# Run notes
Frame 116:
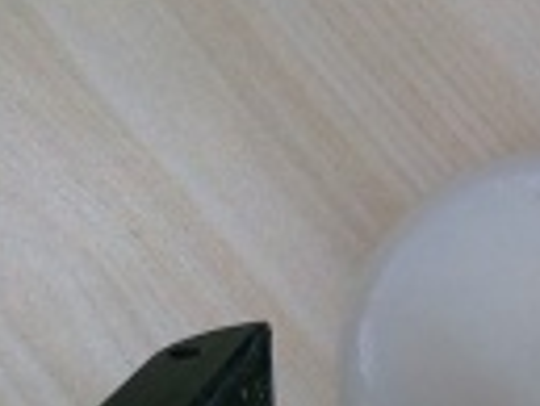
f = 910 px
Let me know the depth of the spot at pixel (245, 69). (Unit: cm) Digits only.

17.4

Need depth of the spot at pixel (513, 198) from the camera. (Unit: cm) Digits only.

12.3

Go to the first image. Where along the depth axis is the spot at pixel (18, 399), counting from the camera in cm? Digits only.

17.5

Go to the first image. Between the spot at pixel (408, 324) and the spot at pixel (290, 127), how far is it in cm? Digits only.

5.7

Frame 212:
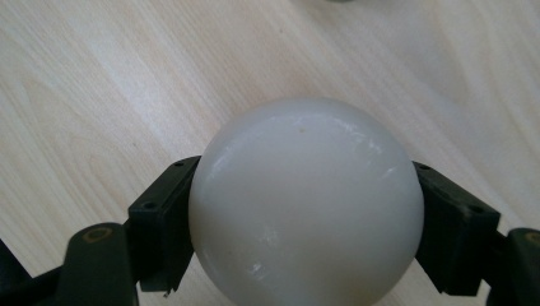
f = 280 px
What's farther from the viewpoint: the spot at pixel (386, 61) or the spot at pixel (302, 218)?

spot at pixel (386, 61)

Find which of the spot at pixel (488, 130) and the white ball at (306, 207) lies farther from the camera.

spot at pixel (488, 130)

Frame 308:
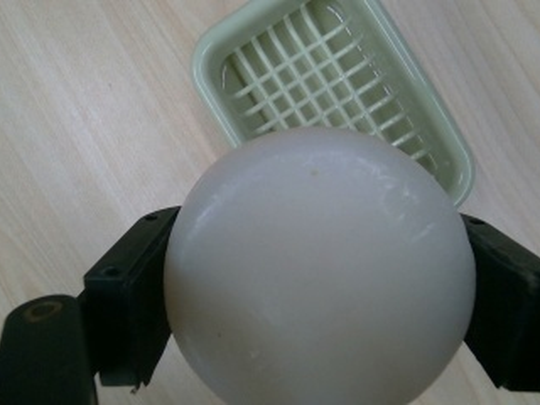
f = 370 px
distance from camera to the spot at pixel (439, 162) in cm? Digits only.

16.5

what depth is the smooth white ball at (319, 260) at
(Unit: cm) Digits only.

7.1

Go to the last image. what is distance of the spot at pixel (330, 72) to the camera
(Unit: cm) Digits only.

16.9

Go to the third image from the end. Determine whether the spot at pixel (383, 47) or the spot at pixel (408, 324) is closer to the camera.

spot at pixel (408, 324)

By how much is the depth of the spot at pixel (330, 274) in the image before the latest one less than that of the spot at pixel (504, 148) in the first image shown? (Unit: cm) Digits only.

8.6

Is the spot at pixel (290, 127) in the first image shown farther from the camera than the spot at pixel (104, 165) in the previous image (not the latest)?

Yes.

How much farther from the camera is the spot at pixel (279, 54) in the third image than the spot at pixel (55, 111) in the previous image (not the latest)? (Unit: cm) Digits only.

3.0

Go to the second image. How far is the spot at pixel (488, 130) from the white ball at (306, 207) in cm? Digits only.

11.7

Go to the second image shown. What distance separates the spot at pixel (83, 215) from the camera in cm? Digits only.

14.8

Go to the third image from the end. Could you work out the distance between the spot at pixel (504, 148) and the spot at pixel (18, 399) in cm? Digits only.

9.7

